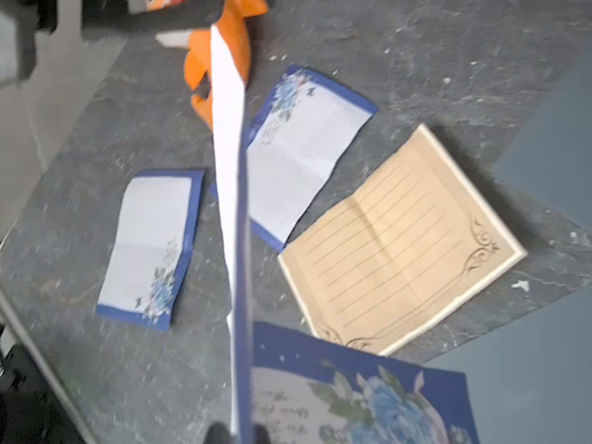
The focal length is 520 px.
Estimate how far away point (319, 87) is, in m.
0.565
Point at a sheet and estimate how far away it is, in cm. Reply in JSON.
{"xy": [411, 245], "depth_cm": 45.9}
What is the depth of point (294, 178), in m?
0.543
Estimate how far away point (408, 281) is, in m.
0.452
